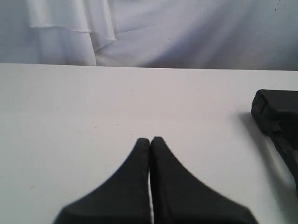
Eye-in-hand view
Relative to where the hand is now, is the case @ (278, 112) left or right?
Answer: Hmm, right.
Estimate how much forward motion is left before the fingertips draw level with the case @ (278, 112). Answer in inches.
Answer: Approximately 10in.
